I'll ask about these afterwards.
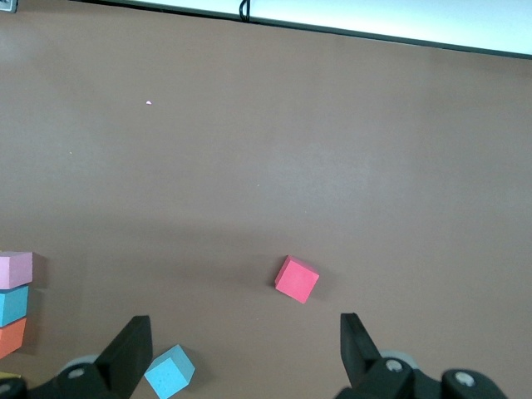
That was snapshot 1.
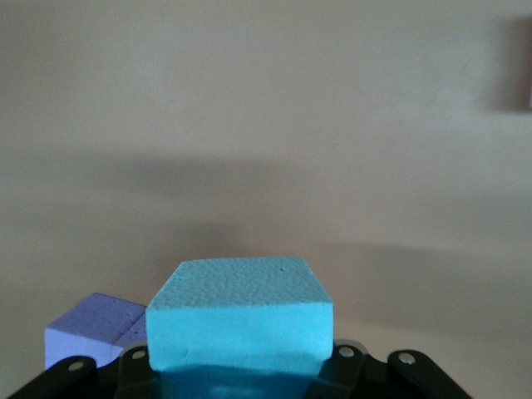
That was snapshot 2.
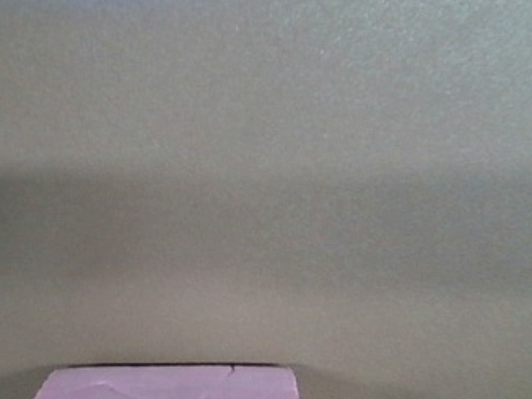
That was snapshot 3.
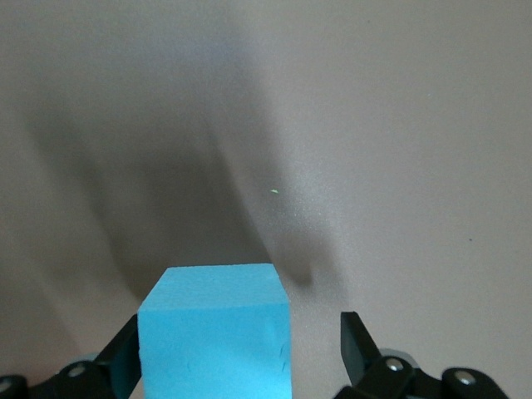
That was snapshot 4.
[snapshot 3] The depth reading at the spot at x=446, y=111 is 16 cm.
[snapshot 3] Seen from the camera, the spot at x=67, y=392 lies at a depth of 14 cm.
